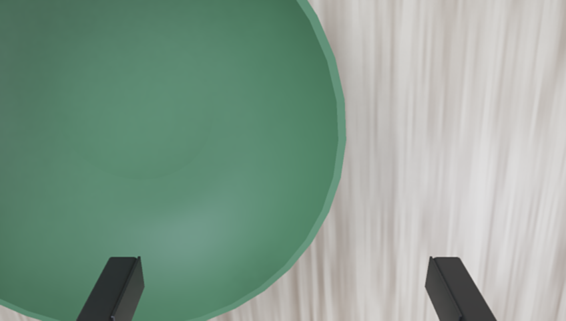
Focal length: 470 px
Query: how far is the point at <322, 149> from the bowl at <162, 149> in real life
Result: Straight-line distance, the bowl at <162, 149> to the point at <322, 149>: 80 millimeters.
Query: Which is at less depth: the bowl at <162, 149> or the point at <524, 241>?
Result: Looking at the bowl at <162, 149> and the point at <524, 241>, what sits nearer the lens is the bowl at <162, 149>.
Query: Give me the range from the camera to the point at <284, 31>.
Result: Looking through the camera, the point at <284, 31> is about 180 millimeters away.
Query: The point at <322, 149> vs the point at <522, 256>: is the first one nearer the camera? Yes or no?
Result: yes
